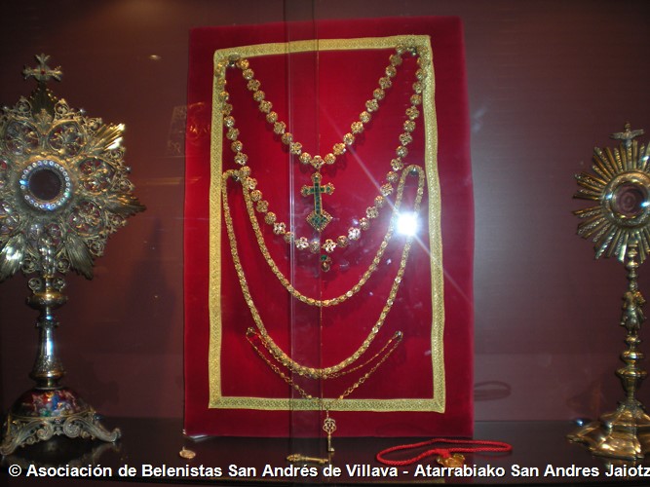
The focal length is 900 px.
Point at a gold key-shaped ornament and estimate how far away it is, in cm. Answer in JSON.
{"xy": [329, 430], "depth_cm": 124.9}
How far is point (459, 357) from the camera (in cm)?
131.1
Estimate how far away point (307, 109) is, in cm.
124.4
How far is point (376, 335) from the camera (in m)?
1.315
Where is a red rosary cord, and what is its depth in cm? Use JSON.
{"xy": [443, 451], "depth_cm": 124.2}
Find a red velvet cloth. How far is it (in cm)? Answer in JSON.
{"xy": [357, 187], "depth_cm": 132.6}
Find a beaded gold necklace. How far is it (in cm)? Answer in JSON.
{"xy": [326, 159], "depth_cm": 131.8}
